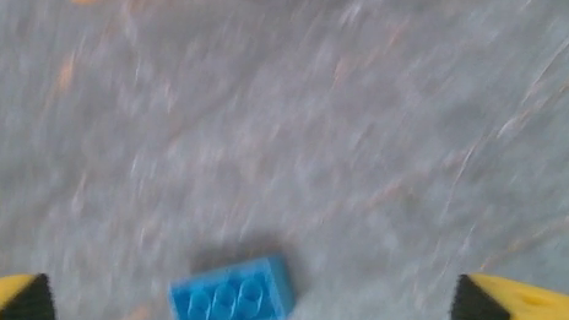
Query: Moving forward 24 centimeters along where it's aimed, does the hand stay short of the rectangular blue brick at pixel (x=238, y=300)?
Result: no
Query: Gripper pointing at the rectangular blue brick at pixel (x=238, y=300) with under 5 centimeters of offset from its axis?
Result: no
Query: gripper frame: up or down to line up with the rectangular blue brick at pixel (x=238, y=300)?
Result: down
